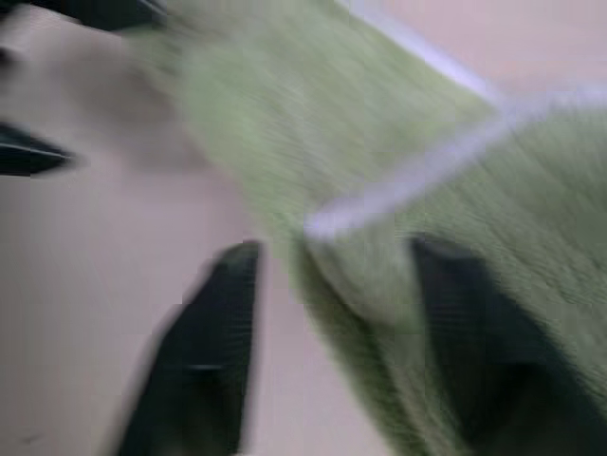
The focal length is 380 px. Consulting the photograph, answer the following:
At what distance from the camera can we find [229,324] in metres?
0.067

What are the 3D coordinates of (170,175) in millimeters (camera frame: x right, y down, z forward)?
(-65, -27, 190)

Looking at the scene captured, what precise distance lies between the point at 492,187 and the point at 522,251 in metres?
0.020

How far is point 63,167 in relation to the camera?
13.8cm

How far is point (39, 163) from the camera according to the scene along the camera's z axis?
0.440ft

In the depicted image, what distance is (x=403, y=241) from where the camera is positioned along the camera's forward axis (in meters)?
0.105

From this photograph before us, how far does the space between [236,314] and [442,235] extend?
0.187 feet

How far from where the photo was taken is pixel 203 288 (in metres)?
0.076

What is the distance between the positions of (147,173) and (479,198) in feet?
0.532

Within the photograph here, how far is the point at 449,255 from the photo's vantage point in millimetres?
82

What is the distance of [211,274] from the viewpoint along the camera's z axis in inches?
3.20

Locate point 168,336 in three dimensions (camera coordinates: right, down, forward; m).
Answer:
(-0.023, 0.020, 0.067)

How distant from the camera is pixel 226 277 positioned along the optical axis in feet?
0.256

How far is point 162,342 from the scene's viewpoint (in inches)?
2.60

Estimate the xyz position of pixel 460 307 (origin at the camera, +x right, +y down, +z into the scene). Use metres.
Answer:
(0.031, 0.015, 0.071)
